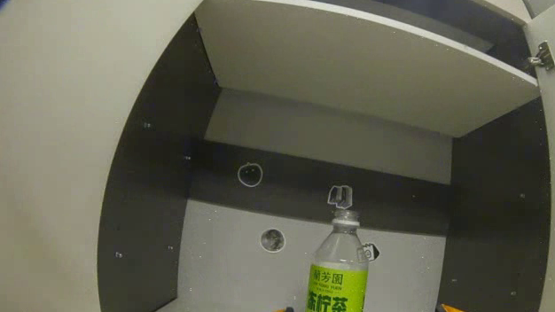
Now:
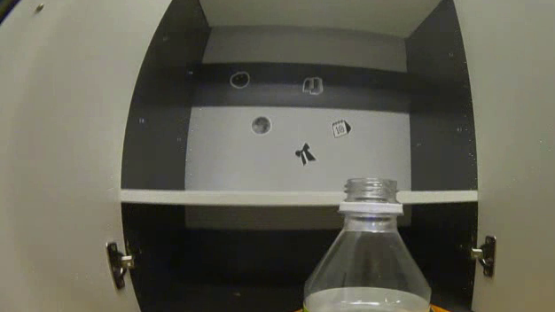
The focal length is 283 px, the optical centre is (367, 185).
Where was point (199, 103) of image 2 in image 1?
[198, 196]
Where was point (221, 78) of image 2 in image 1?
[226, 168]
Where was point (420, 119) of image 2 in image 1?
[458, 248]
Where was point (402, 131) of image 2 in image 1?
[435, 261]
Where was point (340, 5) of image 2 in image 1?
[392, 93]
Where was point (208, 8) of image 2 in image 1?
[217, 61]
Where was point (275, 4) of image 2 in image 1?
[306, 77]
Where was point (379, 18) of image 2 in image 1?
[435, 113]
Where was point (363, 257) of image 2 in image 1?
moved
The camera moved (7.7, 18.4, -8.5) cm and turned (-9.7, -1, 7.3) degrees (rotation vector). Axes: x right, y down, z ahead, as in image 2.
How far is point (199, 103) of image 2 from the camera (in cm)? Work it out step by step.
In image 1: (198, 196)
Lens distortion: too large to triangulate
Depth ~ 50.1 cm
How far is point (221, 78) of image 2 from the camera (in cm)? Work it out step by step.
In image 1: (226, 168)
Lens distortion: too large to triangulate
Depth ~ 51.1 cm
